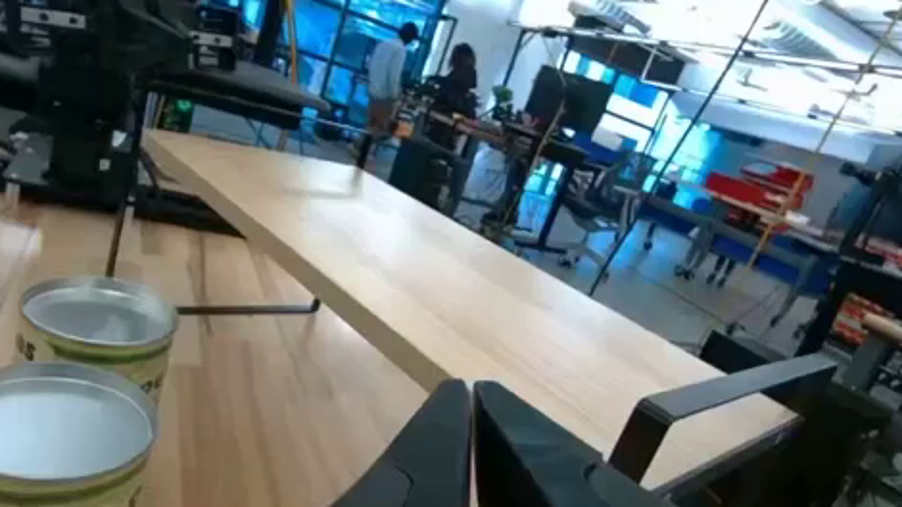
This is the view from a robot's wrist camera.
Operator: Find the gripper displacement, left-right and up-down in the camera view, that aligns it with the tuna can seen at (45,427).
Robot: left by 13.6 centimetres, down by 6.0 centimetres
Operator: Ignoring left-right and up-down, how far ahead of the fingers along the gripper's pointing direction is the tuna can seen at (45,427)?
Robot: ~8.4 centimetres
